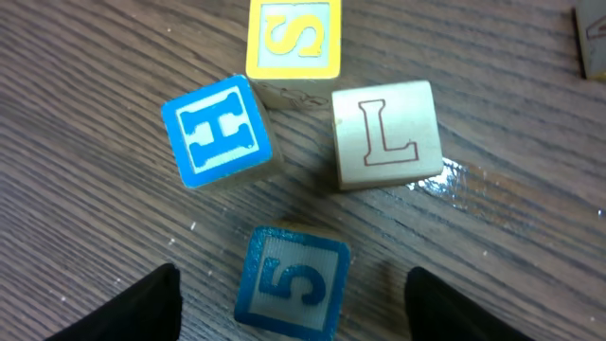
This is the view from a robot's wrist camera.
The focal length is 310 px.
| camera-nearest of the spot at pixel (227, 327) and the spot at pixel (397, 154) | The spot at pixel (397, 154). |
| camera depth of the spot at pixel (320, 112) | 127 mm. |
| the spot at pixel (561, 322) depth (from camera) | 110 mm. |
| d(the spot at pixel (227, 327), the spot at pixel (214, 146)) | 72 mm. |
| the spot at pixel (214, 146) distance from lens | 97 mm. |
